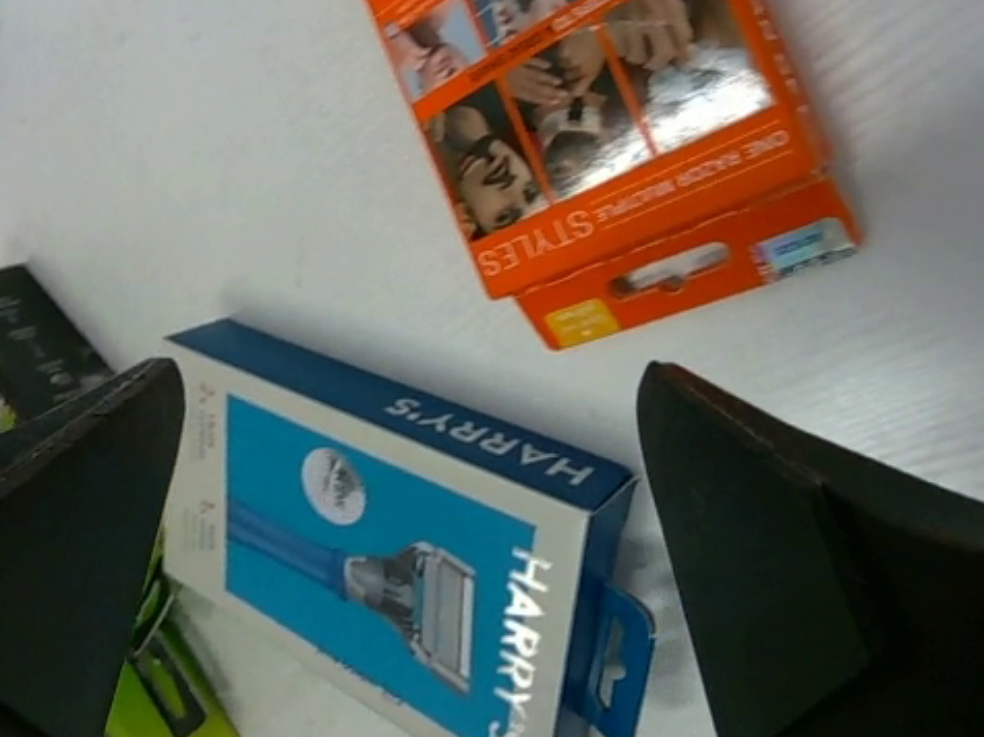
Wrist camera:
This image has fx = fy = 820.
<question>For an observer opposite the camera and looking at it, does the blue pack @ <421, 545> appear to the left of the lowest orange pack @ <595, 75>?</question>
<answer>no</answer>
<question>If this photo were mirrored left-to-right, would the blue pack @ <421, 545> then appear to the left of the lowest orange pack @ <595, 75>?</question>
<answer>no</answer>
